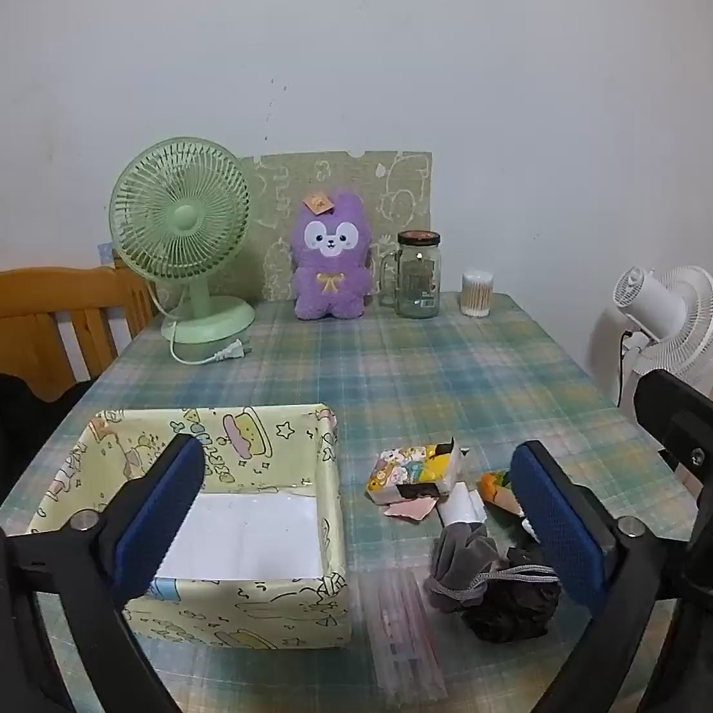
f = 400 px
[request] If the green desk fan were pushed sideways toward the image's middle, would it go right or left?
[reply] Right
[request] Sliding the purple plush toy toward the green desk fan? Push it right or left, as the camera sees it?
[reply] Left
